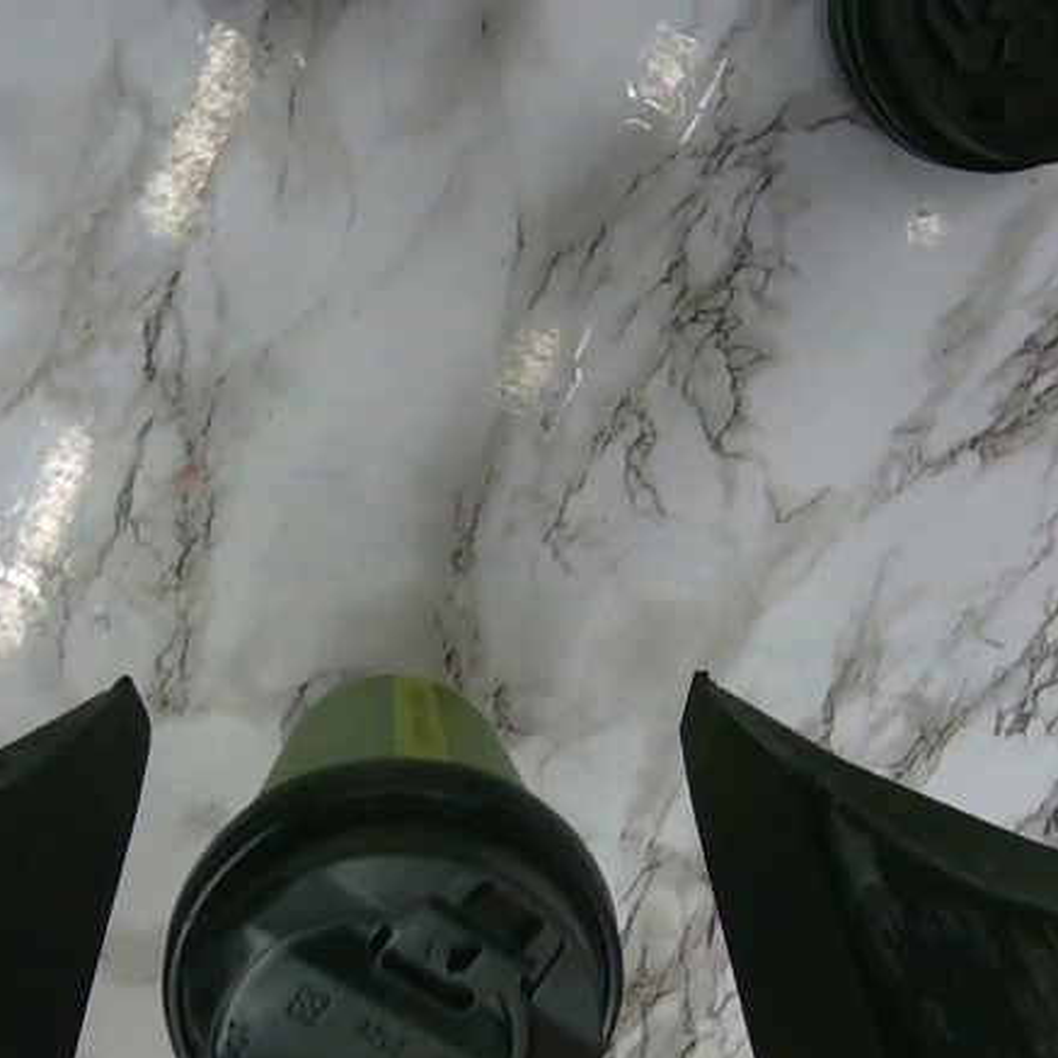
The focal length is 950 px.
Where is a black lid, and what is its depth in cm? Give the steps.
Position in the image: (391, 981)
Edge pixels: (168, 961), (618, 961)
Apparent size = 618 − 168 = 450 px
Physical size ≈ 8.4 cm
Distance = focal length × physical size ÷ apparent size = 950 × 8.4 ÷ 450 = 17.7 cm
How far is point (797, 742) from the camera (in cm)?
11.4
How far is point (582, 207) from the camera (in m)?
0.257
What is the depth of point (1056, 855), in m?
0.084
